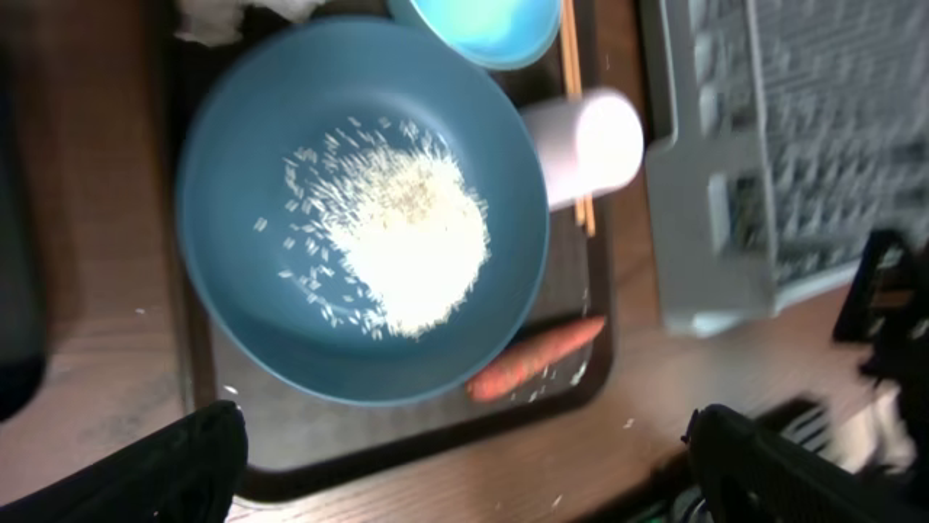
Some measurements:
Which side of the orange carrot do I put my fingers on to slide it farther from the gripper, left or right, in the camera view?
left
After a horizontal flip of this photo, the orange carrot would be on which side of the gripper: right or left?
left
